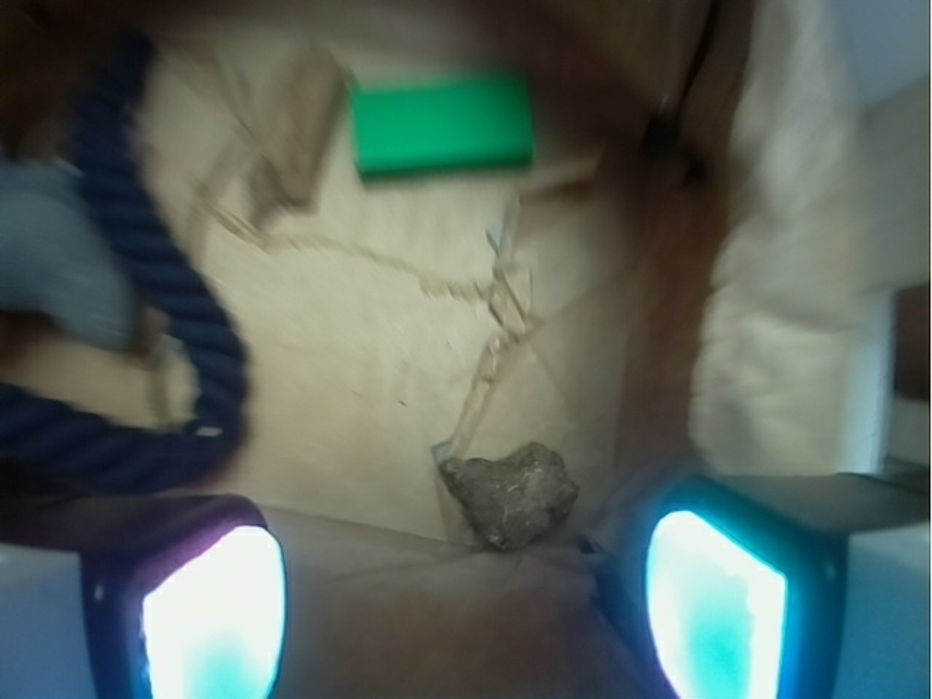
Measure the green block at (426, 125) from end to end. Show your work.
True size ≈ 6.3 cm
Endpoints: (355, 131), (532, 117)
Apparent size = √((532 - 355)² + (131 - 117)²) = 178 px
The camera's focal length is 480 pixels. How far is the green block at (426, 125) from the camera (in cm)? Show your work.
Depth = focal length · true size / apparent size = 480 · 6.3 / 178 = 17.0 cm
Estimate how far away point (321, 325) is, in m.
0.169
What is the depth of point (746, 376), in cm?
7.6
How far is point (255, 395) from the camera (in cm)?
16.4
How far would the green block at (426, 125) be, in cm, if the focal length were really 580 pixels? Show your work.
Depth = focal length · true size / apparent size = 580 · 6.3 / 178 = 20.5 cm
